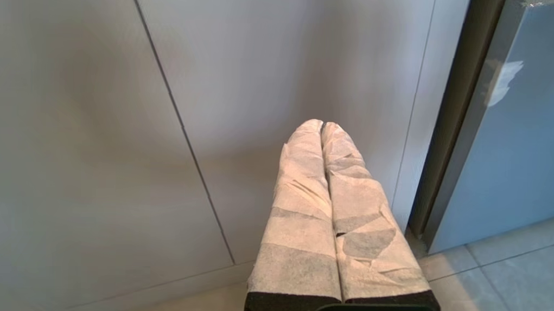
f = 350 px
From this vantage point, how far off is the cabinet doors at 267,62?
I'd estimate 56.3 cm.

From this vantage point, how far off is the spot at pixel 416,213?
I'd estimate 105.6 cm.

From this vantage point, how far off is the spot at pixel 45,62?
I'd estimate 47.3 cm.

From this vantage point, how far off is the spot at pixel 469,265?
I'd estimate 106.3 cm.

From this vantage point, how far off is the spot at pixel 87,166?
I'd estimate 60.7 cm.

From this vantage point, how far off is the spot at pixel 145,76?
I'd estimate 52.5 cm.

